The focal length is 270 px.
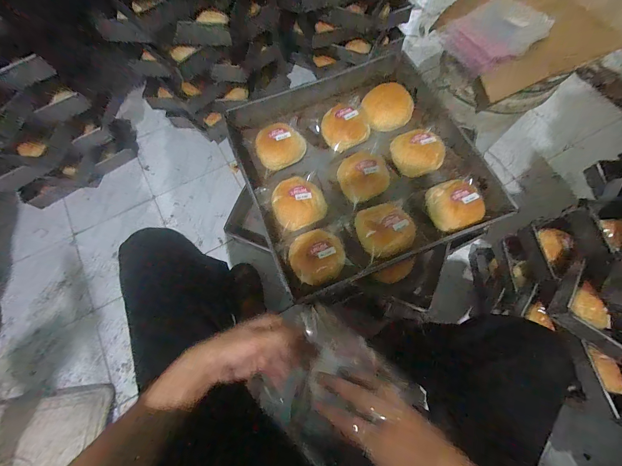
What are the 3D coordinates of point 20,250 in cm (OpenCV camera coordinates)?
(-90.7, 5.6, 85.0)

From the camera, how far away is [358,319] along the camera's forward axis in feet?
1.688

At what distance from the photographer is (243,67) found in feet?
2.855

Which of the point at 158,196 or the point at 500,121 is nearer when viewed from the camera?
the point at 500,121

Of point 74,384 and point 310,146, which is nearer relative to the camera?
point 310,146

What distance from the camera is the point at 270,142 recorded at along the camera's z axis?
0.517m

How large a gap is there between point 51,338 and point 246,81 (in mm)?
993

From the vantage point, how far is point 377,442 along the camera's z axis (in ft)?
0.670

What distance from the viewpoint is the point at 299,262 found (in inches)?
17.90

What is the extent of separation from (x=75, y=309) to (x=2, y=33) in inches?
28.38

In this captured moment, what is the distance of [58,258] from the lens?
88.1 cm

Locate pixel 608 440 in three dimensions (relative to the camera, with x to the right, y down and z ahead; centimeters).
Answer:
(73.7, 51.4, 67.4)

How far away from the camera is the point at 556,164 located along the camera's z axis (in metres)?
0.980

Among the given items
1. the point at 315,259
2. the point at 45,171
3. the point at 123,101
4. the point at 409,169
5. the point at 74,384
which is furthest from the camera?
the point at 123,101

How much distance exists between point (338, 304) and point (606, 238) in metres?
0.500

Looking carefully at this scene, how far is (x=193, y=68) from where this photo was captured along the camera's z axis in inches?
32.31

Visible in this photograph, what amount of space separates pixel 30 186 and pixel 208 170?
0.524 metres

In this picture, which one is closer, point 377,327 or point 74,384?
point 377,327

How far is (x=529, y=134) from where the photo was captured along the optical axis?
3.324ft

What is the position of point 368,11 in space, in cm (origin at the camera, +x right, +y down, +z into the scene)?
(19.1, -73.7, 90.7)

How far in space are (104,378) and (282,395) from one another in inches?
29.65

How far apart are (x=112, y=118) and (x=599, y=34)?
52.79 inches

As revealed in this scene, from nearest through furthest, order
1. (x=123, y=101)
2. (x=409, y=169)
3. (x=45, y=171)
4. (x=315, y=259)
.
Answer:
1. (x=315, y=259)
2. (x=409, y=169)
3. (x=45, y=171)
4. (x=123, y=101)
